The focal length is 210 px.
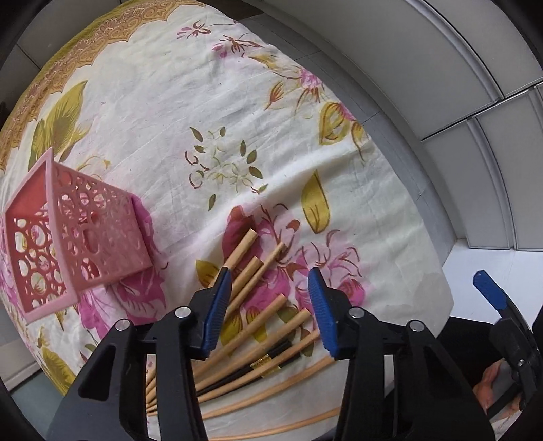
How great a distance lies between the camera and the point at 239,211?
6.07 inches

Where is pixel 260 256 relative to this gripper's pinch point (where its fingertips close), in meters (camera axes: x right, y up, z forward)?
(-0.009, 0.007, 0.035)

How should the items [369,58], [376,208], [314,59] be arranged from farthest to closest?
[314,59], [369,58], [376,208]

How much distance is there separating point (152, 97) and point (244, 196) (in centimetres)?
14.4

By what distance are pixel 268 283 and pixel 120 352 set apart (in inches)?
5.06

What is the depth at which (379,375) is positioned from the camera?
44 mm

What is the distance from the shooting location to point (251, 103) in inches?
6.70

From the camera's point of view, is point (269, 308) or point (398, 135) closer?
point (269, 308)

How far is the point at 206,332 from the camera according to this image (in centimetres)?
6.8

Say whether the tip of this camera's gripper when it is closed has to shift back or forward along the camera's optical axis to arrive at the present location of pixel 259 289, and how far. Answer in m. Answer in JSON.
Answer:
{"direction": "forward", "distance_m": 0.033}

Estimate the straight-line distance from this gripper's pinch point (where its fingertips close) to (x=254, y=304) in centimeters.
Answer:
4.7

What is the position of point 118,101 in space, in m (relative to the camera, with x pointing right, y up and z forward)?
(-0.165, 0.129, 0.151)

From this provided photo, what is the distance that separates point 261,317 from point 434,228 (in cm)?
70.6

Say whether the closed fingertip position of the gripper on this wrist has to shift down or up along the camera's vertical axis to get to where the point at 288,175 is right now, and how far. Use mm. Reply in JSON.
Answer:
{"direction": "up", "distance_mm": 72}

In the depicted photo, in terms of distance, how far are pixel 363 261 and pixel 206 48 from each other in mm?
280

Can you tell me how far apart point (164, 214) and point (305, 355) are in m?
0.18

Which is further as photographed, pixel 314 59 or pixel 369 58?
pixel 314 59

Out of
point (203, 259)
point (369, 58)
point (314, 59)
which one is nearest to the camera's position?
point (203, 259)

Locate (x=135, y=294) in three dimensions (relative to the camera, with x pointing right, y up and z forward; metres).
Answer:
(-0.120, -0.064, 0.149)

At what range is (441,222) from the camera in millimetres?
572

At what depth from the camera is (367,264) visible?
176mm

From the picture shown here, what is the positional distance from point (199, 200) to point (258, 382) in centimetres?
17.8

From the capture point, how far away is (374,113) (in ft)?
1.80

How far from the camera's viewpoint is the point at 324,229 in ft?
0.56

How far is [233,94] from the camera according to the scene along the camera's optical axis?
16.9 cm

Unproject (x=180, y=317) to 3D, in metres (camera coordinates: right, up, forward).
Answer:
(-0.035, -0.037, 0.070)

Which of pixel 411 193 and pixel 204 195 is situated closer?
pixel 204 195
